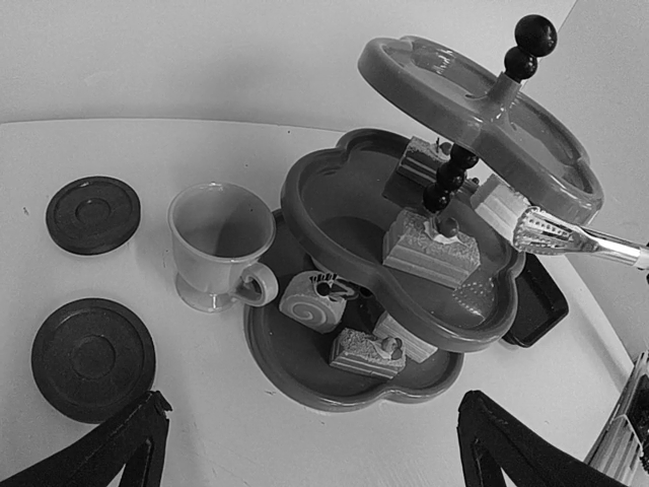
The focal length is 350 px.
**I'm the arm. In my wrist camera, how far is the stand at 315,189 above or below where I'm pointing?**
Up: 0.005m

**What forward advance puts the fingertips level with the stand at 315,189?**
0.201m

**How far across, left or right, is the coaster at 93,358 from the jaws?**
Left: 0.181m

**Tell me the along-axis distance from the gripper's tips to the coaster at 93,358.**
0.103m

